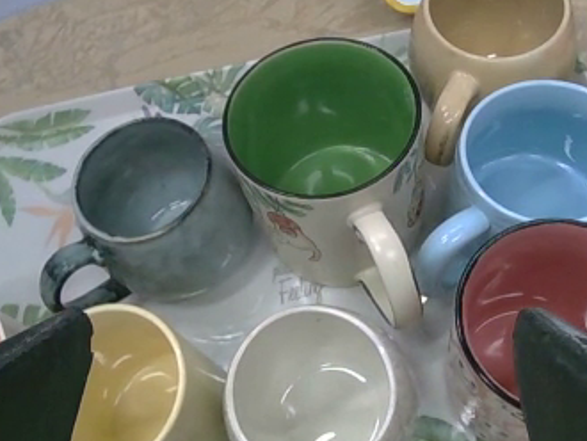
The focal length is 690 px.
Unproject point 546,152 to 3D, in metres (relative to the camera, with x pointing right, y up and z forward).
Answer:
(0.156, 0.042, 0.417)

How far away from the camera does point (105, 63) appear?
55.7cm

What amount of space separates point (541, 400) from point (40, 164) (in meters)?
0.458

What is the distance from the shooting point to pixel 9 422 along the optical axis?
115 mm

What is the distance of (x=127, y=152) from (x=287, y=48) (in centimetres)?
11.3

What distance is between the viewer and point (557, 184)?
1.373ft

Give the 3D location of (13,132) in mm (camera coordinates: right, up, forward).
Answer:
(-209, 66, 530)

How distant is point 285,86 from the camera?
0.390m

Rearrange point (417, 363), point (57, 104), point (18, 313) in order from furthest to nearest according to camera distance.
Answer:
point (57, 104)
point (18, 313)
point (417, 363)

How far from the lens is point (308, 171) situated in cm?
44.3

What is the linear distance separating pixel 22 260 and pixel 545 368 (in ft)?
1.385

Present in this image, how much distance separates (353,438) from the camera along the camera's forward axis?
1.237ft

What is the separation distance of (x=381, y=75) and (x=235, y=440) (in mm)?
201

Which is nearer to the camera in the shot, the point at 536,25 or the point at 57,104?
the point at 536,25

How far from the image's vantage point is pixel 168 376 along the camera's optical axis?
406 mm

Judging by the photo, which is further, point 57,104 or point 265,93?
point 57,104

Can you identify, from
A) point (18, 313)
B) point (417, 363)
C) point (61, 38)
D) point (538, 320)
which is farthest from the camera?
point (61, 38)

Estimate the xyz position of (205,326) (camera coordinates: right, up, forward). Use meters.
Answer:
(-0.053, -0.065, 0.429)

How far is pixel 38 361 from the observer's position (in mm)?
126

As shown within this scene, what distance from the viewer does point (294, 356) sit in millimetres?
369

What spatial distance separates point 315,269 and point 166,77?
222mm

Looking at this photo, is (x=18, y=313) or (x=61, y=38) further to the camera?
(x=61, y=38)
